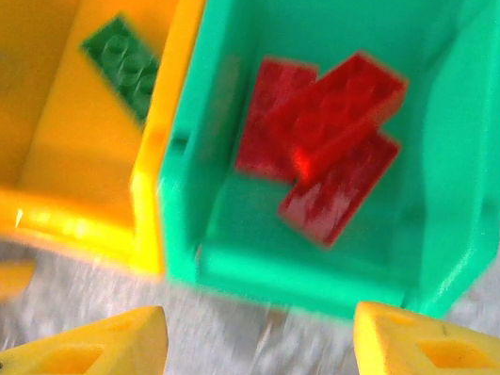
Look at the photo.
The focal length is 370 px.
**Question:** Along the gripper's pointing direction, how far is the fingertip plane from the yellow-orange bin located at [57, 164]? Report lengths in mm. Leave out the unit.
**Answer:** 133

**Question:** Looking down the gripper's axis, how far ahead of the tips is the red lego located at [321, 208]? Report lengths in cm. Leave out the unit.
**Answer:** 8.9

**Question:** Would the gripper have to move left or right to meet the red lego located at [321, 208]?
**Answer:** right

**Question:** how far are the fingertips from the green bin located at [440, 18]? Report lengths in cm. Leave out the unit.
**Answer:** 18.8

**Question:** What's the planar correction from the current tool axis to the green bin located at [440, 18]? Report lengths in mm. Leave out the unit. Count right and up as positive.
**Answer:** (98, 69)

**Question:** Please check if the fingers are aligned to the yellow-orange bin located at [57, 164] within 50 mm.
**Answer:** no

